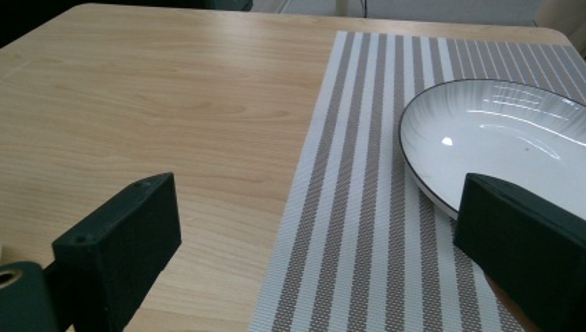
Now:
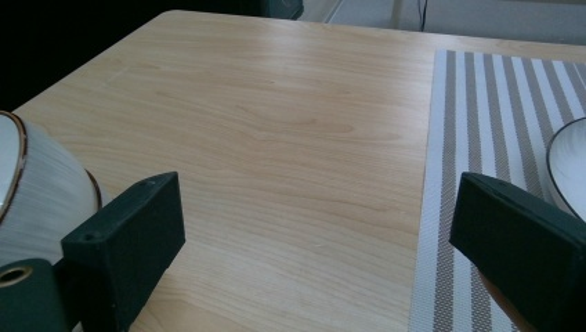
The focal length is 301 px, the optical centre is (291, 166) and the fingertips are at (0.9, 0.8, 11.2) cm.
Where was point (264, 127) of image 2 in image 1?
[159, 114]
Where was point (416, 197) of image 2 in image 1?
[292, 167]
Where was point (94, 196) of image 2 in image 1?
out of view
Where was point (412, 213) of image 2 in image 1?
[285, 182]
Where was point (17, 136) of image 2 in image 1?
out of view
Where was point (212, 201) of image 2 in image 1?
[94, 186]
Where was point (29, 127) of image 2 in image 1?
out of view
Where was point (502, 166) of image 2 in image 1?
[375, 133]
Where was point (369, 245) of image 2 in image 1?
[240, 214]
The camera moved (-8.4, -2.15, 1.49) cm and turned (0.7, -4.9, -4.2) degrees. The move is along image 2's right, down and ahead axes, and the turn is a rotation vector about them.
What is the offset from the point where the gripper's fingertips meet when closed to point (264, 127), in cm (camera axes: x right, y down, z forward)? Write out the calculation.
Match in image 1: (159, 114)
Lens distortion: small
Without the rotation = (159, 114) rotated by (-0.7, 4.9, 4.2) degrees = (193, 111)
Disparity in x = 193 - 264 = -71 px
Pixels from centre = 193 - 291 = -98 px
Depth = (focal length * move right - pixels from centre * move ahead) / disparity = (301 * (-8.4) - (-98) * 1.49) / (-71) = (-2528.4 - (-146.02)) / (-71) = -2382.38 / (-71) = 33.6 cm
Right of the camera = (x - centre x) * depth / focal length = (264 - 291) * 33.6 / 301 = -3.0 cm
Down from the camera = (y - centre y) * depth / focal length = (127 - 166) * 33.6 / 301 = -4.4 cm
From the fingertips = (right, down, depth) - fingertips = (-3.0, -4.4, 33.6) - (0.9, 0.8, 11.2) = (-3.9, -5.2, 22.4) cm
Between the fingers? no
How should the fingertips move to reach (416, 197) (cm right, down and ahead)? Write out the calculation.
Match in image 1: (292, 167)
Lens distortion: small
Without the rotation = (292, 167) rotated by (-0.7, 4.9, 4.2) degrees = (318, 172)
Disparity in x = 318 - 416 = -98 px
Pixels from centre = 318 - 291 = 27 px
Depth = (focal length * move right - pixels from centre * move ahead) / disparity = (301 * (-8.4) - 27 * 1.49) / (-98) = (-2528.4 - 40.23) / (-98) = -2568.63 / (-98) = 26.2 cm
Right of the camera: about 11.0 cm
Down from the camera: about 2.6 cm
From the fingertips = (right, down, depth) - fingertips = (11.0, 2.6, 26.2) - (0.9, 0.8, 11.2) = (10.1, 1.8, 15.0) cm
Between the fingers? no
